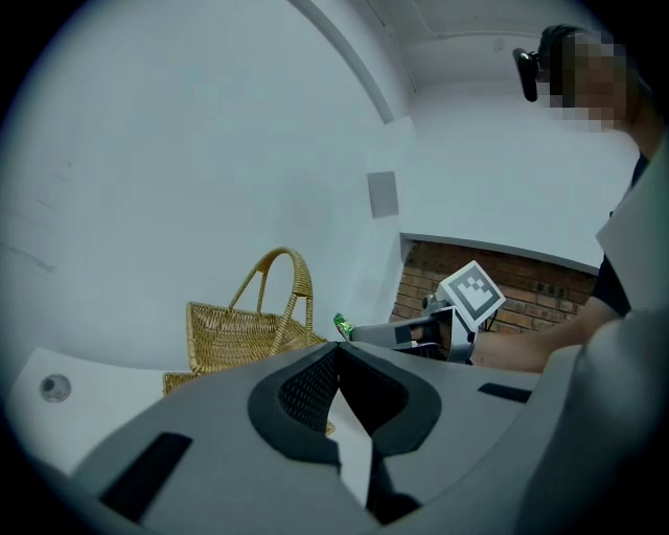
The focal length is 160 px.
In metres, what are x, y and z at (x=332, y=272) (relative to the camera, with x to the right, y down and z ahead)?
(-0.011, 0.022, 0.651)

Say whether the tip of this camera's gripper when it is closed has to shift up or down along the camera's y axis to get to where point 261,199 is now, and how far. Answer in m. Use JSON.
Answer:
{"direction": "up", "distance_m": 0.237}

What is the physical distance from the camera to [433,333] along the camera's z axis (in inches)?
6.27

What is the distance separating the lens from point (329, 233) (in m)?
0.600

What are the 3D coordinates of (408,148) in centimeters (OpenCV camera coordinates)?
(41.1, -67.0, 72.5)

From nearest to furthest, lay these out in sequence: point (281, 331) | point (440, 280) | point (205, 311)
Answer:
1. point (281, 331)
2. point (205, 311)
3. point (440, 280)

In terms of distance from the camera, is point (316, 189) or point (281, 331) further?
point (316, 189)

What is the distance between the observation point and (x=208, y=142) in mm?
245

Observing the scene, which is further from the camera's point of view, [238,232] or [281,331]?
[238,232]

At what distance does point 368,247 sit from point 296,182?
1.558ft

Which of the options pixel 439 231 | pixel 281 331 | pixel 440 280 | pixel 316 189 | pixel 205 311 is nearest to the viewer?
pixel 281 331

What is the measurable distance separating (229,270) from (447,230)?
2.753ft

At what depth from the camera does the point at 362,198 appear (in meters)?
0.713

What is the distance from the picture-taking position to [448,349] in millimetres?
138

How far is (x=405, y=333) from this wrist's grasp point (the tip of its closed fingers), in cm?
9.5

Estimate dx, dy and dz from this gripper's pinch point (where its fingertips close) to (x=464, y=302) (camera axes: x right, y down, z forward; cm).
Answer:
(13.6, -1.4, 3.5)

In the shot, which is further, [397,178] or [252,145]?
[397,178]

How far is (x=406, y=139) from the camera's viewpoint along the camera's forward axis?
0.710 meters

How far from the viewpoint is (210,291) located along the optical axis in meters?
0.326

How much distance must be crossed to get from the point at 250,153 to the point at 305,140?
205mm

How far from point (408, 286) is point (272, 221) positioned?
0.744 meters

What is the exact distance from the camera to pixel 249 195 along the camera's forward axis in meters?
0.358

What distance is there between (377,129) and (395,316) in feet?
3.536

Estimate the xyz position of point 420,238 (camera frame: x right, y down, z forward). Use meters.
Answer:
(0.437, -0.145, 0.747)

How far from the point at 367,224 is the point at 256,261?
56.9 cm

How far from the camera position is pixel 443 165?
0.675 m

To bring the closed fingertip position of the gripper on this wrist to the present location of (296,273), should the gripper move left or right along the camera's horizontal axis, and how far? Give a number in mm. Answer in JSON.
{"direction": "left", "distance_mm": 51}
